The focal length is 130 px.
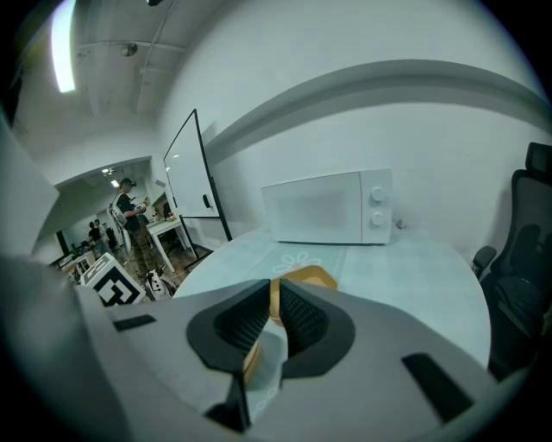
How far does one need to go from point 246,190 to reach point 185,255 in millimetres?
2270

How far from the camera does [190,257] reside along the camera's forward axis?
2.23 metres

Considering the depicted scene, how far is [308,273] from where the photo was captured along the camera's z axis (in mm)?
333

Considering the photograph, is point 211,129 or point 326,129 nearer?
point 326,129

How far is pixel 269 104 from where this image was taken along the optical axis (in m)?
0.62

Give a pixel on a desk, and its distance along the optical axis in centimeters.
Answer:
[162, 227], 177.5 centimeters

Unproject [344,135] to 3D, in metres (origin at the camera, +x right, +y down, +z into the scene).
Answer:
(0.371, -0.443, 0.586)

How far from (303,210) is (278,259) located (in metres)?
0.20

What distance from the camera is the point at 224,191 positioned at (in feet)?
4.31

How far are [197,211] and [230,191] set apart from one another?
39.3cm

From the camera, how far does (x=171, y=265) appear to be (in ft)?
6.00

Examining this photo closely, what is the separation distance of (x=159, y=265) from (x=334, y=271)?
3.26 metres

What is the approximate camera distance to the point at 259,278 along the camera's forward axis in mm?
390

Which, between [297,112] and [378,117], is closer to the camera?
[378,117]

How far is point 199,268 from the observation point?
1.640ft

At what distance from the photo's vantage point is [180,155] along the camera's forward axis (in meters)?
1.07

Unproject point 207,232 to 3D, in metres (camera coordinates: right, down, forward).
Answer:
(-1.101, 0.235, 1.949)

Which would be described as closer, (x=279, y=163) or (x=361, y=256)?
(x=361, y=256)

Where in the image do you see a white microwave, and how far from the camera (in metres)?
(328, 207), 0.414 metres
